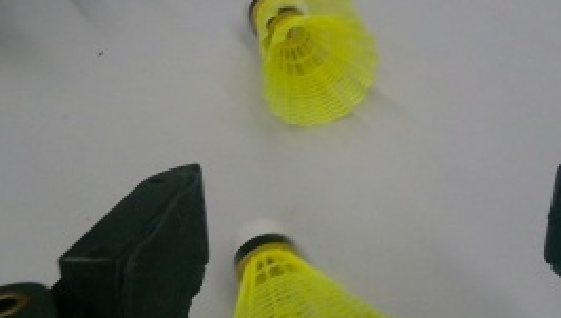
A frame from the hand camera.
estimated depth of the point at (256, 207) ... 228 millimetres
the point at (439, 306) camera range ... 193 millimetres
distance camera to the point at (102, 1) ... 340 millimetres
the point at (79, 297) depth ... 67 millimetres
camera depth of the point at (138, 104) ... 274 millimetres
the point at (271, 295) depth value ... 161 millimetres
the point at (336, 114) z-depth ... 263 millimetres
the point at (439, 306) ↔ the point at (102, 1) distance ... 301 millimetres
